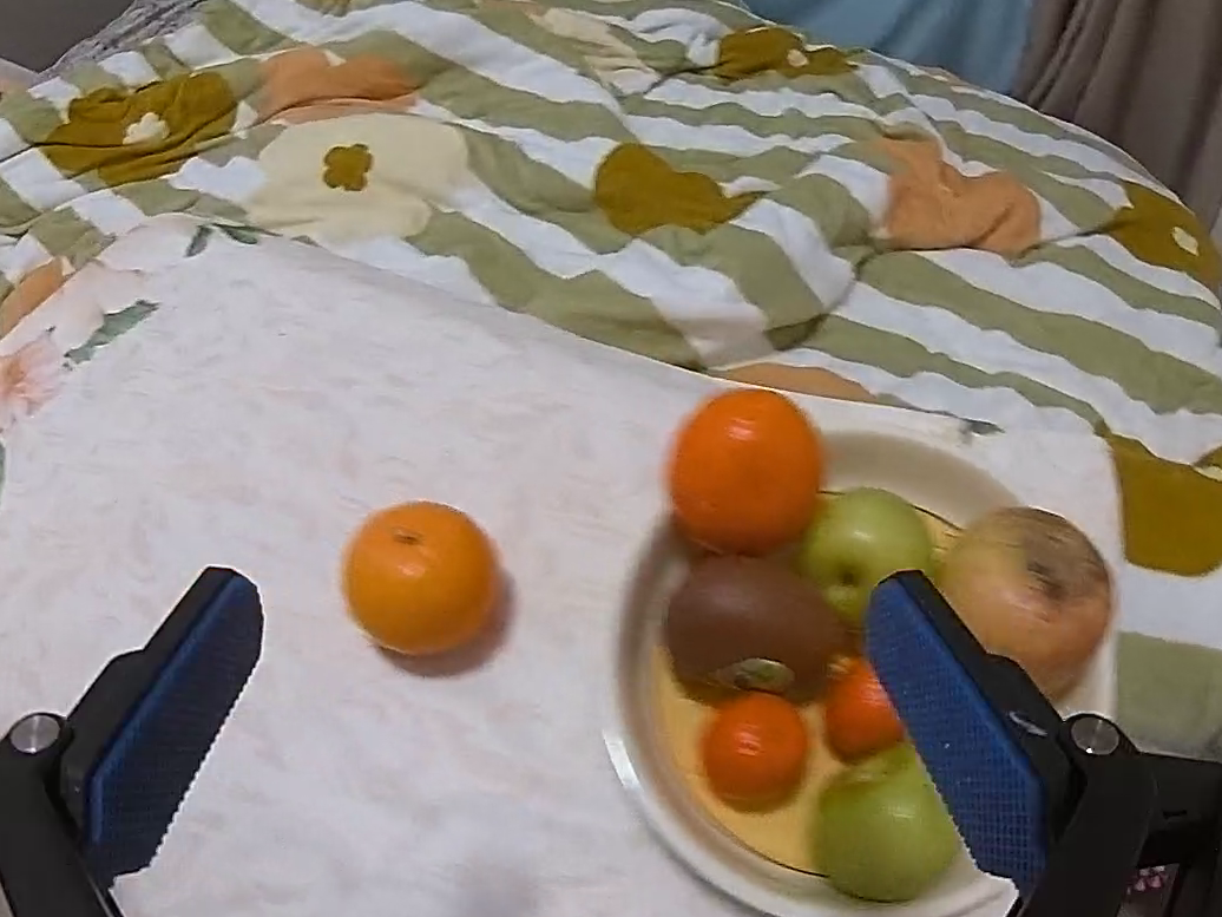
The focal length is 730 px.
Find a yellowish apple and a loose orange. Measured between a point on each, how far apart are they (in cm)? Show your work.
Yellowish apple: pixel (1033, 598), depth ≈ 19.0 cm
Loose orange: pixel (421, 578), depth ≈ 23.9 cm
Gap in the image plane ≈ 20.1 cm
Depth gap = 23.9 - 19.0 = 4.9 cm
Straight-line distance = √(gap in the image plane² + depth gap²) = √(20.1² + 4.9²) = 20.7 cm
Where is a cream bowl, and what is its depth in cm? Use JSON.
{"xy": [674, 844], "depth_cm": 18.3}
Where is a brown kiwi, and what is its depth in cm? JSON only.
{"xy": [748, 628], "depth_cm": 21.3}
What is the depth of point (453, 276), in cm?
68.1
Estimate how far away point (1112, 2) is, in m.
0.821
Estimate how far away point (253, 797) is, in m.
0.221
